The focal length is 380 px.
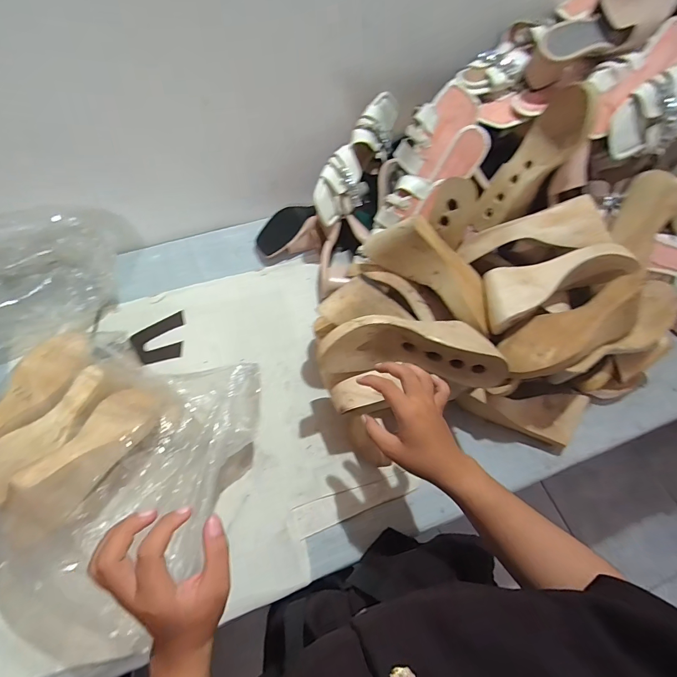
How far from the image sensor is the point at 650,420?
657mm

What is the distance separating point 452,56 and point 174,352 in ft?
2.446

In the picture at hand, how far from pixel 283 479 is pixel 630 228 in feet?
2.116

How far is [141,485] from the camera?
425 millimetres

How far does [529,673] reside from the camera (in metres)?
0.206

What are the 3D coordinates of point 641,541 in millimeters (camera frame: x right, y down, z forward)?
(966, 648, 1197)

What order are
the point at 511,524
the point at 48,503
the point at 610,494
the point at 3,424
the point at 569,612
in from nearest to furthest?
the point at 569,612
the point at 511,524
the point at 48,503
the point at 3,424
the point at 610,494

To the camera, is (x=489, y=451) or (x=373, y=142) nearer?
(x=489, y=451)

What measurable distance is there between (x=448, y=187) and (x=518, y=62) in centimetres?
26.0

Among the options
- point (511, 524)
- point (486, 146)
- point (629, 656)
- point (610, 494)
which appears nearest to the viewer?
point (629, 656)

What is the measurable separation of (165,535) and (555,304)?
587 millimetres

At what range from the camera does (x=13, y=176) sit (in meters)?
0.657

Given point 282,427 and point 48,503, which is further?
point 282,427

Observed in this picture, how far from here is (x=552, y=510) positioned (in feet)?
4.148

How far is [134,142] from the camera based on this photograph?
688 mm

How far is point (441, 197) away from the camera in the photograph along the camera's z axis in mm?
536

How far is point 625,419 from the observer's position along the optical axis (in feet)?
2.137

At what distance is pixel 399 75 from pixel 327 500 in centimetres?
78.1

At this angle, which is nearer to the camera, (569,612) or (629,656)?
(629,656)

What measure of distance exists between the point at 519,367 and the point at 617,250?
8.73 inches

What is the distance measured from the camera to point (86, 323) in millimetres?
709

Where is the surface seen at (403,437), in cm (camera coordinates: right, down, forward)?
(6.8, 10.4, 39.4)

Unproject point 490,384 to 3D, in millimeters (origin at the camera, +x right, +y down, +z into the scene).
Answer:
(195, 59, 483)
